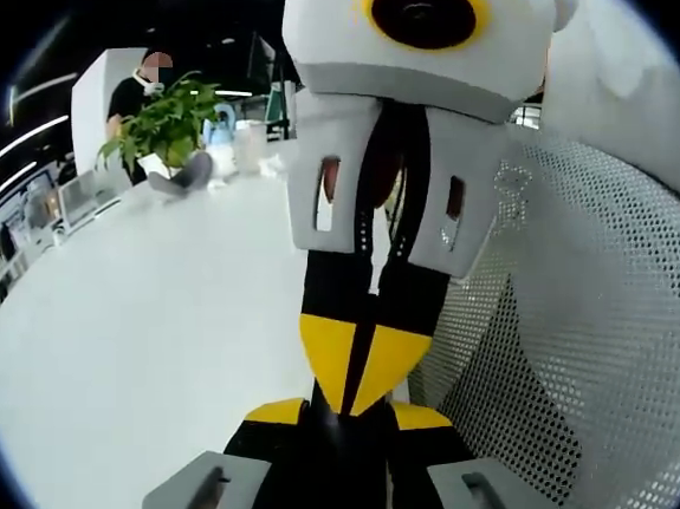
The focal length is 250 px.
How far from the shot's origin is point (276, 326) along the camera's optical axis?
0.17 m

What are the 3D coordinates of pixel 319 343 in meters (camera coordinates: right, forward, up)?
(-0.008, 0.092, -0.034)

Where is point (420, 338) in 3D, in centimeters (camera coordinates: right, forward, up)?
(3.0, 8.6, -3.1)

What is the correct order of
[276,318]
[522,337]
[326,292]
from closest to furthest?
1. [326,292]
2. [522,337]
3. [276,318]

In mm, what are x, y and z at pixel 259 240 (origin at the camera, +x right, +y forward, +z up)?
(-96, 289, 18)

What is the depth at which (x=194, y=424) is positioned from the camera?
4.08 inches

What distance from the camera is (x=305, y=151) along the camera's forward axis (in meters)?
0.09

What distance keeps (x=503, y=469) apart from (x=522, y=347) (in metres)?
0.11

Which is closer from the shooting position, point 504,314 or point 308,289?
point 308,289

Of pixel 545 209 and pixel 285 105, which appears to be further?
pixel 285 105

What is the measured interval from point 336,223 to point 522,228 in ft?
0.49

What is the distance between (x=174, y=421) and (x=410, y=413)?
139mm

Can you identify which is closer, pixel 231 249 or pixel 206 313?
pixel 206 313

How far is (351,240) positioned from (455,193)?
42 millimetres

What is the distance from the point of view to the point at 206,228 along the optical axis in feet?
1.09

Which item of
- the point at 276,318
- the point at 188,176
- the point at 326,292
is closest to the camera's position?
the point at 326,292

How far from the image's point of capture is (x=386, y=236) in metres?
0.28

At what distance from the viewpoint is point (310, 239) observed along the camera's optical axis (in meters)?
0.09

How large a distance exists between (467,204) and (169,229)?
42.0cm

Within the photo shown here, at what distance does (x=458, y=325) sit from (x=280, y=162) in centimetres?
53.3

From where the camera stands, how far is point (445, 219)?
3.17 inches

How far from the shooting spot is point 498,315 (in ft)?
0.47

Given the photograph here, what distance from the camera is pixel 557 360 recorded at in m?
0.09
